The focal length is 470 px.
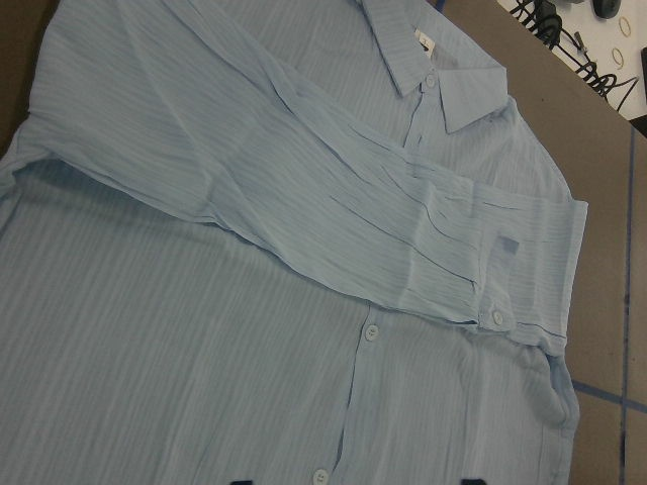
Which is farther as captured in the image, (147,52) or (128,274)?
(147,52)

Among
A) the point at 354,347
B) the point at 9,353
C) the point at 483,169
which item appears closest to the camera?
the point at 9,353

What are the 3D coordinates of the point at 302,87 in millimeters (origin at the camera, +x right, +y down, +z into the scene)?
(-17, -126, 375)

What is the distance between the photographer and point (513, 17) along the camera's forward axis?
0.561 meters

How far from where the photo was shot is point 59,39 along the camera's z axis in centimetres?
28.3

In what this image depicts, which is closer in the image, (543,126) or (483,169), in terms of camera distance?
(483,169)

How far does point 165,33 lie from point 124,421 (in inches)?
9.90

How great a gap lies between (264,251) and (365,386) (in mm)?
133

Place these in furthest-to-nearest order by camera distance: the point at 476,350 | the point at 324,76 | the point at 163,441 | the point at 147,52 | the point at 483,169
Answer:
1. the point at 483,169
2. the point at 476,350
3. the point at 324,76
4. the point at 147,52
5. the point at 163,441

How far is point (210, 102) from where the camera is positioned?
33.1cm

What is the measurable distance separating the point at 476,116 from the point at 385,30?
0.131m

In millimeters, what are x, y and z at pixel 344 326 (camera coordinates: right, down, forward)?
(15, 63, 361)

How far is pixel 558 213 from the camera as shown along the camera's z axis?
1.797ft

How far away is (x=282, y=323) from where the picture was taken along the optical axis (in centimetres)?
33.4

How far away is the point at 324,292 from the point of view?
35.5 centimetres

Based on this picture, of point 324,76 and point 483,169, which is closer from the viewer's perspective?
point 324,76

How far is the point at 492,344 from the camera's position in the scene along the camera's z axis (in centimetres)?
45.2

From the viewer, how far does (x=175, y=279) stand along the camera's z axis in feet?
0.981

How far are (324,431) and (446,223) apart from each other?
0.713ft

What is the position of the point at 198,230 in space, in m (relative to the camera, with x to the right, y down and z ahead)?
(-0.083, -0.009, 0.310)

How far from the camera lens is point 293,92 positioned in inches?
14.51

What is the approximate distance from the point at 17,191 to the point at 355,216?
231mm

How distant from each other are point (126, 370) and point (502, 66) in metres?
0.496
